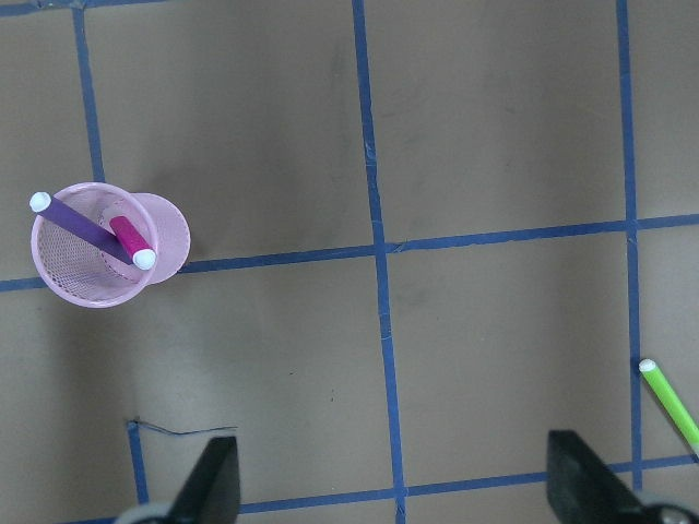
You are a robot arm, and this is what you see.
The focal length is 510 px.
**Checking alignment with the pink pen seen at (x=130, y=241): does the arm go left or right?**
Left

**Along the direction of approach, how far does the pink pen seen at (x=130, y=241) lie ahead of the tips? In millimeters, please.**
Around 215 mm

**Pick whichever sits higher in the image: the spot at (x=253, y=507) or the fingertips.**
The fingertips

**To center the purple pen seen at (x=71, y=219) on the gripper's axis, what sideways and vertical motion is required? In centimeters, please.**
Left 19.8 cm and up 6.6 cm

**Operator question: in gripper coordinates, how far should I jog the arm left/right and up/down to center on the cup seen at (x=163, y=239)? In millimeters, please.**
Left 161 mm and up 48 mm

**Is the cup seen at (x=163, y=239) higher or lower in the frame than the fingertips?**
Higher

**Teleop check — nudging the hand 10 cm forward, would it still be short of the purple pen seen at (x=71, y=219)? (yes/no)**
Yes

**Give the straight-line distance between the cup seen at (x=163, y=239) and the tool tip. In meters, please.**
Around 0.298 m

